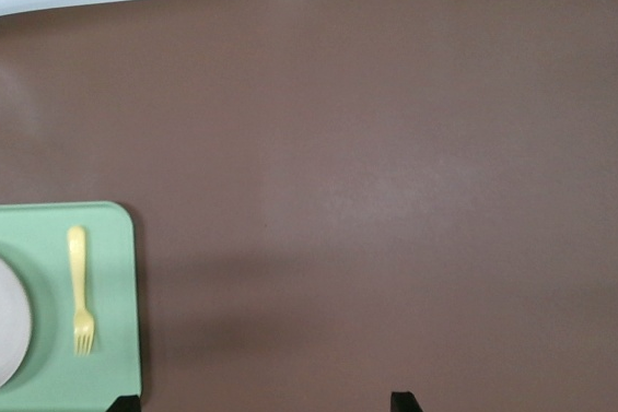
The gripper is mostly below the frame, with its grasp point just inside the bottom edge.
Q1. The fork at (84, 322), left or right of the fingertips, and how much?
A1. 24.7 cm to the left

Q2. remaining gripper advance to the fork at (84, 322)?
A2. 35.5 cm

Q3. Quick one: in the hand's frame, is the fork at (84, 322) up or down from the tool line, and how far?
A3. 7.8 cm down

